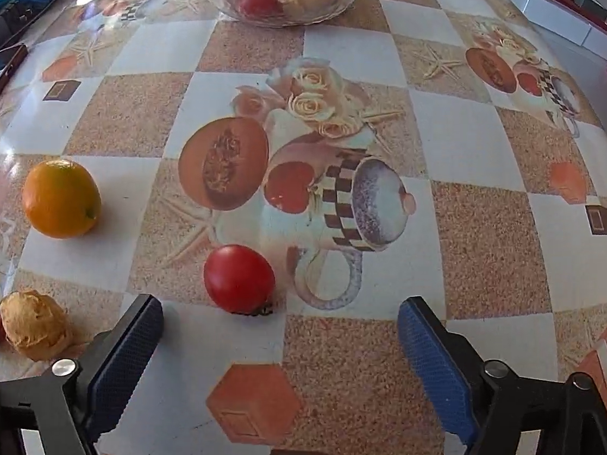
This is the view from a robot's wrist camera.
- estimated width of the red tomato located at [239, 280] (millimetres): 24
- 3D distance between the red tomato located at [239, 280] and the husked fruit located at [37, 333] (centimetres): 7.7
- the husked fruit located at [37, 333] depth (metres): 0.090
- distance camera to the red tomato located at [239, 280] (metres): 0.104
